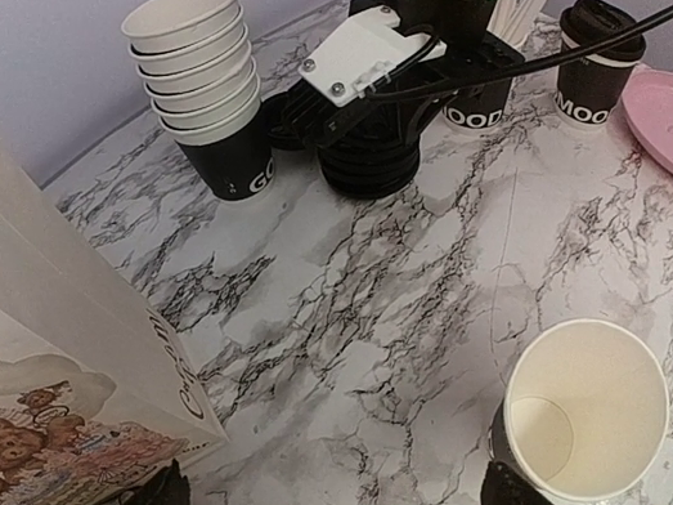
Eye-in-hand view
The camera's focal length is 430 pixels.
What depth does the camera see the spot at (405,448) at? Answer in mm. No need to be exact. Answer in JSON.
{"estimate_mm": 269}
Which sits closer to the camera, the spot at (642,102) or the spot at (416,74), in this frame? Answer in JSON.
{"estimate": "spot at (416,74)"}
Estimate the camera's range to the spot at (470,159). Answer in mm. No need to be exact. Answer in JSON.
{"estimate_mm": 399}
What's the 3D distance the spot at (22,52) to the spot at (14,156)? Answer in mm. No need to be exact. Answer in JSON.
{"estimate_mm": 139}
